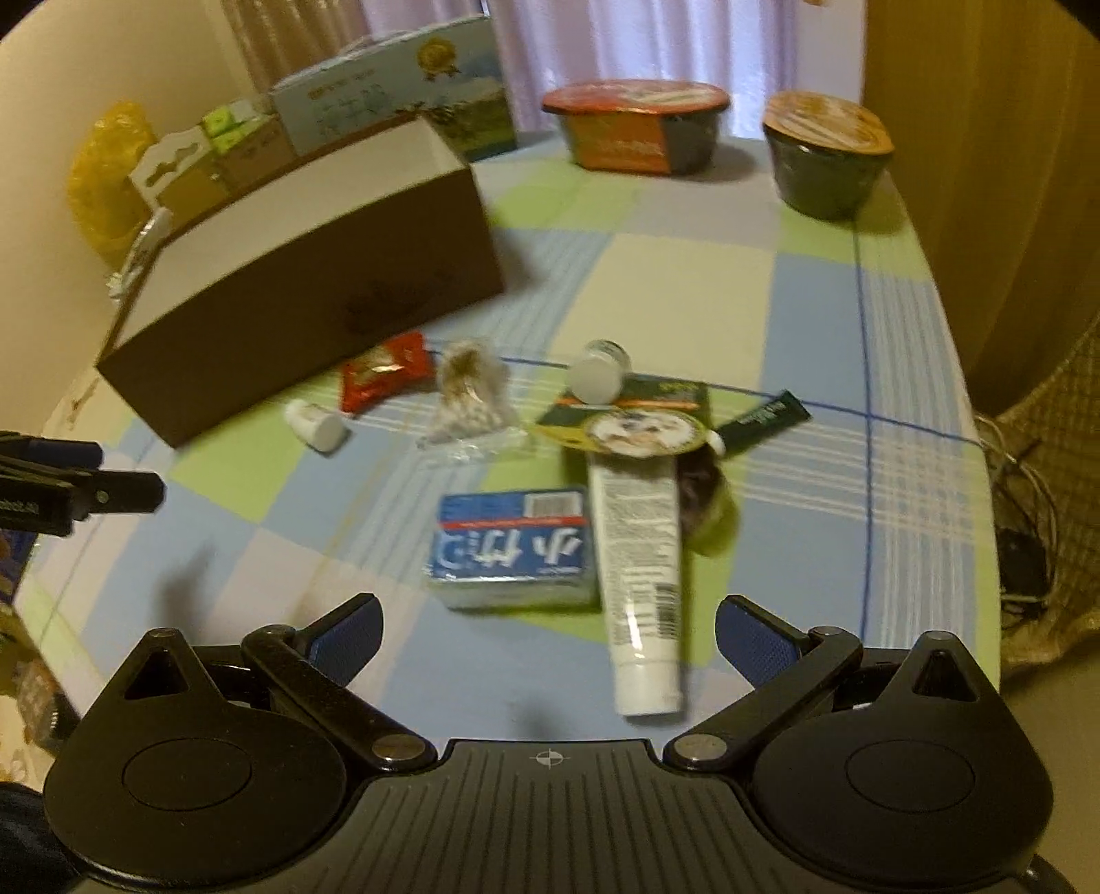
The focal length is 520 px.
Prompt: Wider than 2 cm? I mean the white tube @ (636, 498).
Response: yes

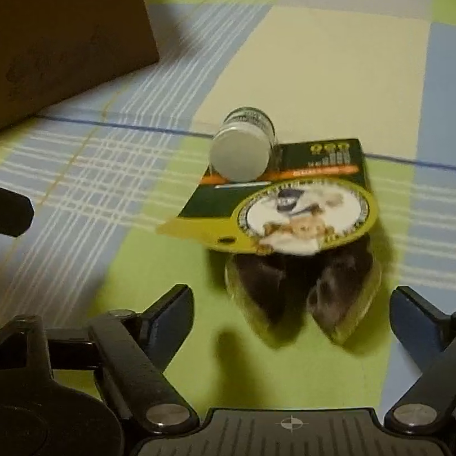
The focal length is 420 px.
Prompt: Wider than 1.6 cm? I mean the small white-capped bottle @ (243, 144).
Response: yes

